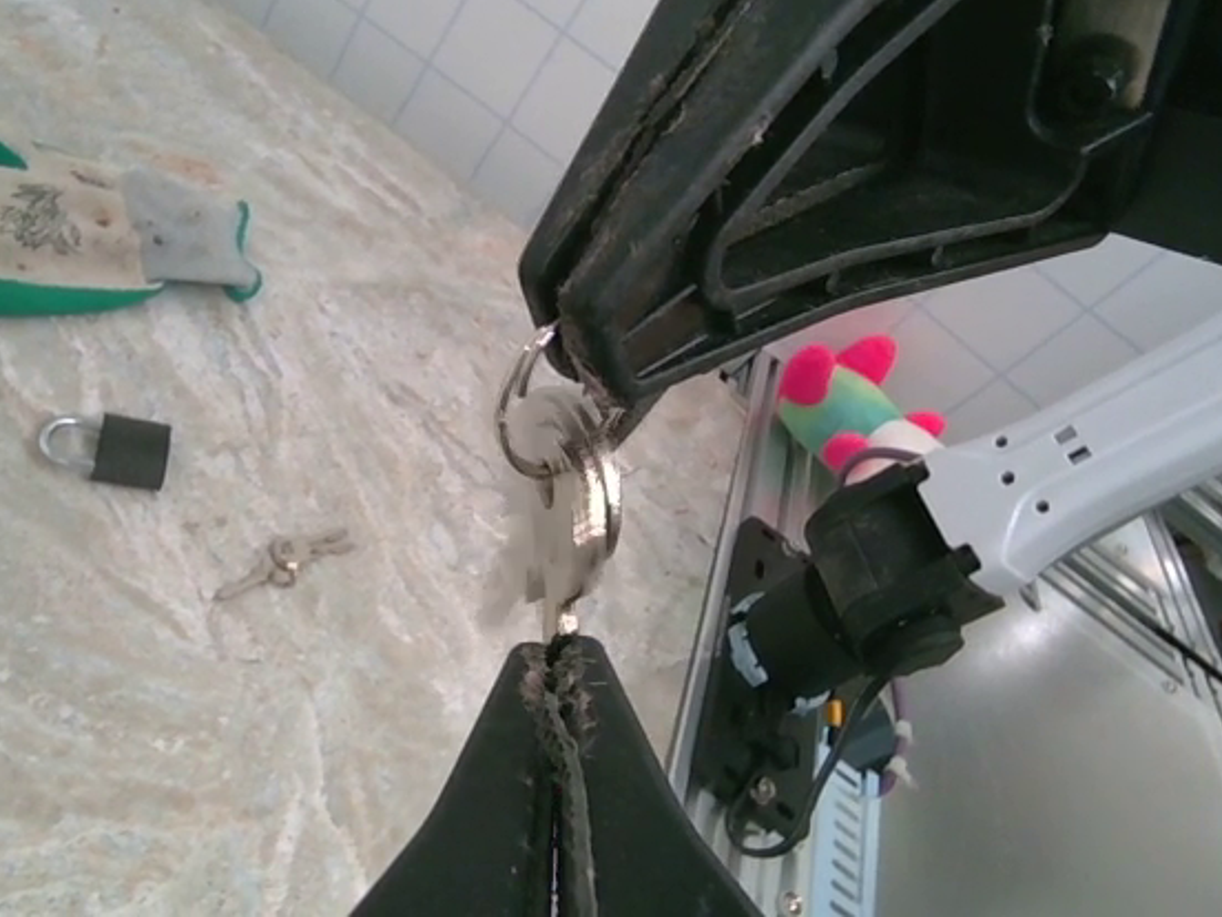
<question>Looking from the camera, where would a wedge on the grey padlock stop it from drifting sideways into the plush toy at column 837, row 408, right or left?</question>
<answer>right</answer>
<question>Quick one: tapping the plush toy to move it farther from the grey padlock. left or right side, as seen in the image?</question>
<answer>left</answer>
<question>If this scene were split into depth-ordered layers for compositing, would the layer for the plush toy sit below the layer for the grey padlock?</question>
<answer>yes</answer>
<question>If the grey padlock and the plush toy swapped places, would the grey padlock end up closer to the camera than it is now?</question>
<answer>no</answer>
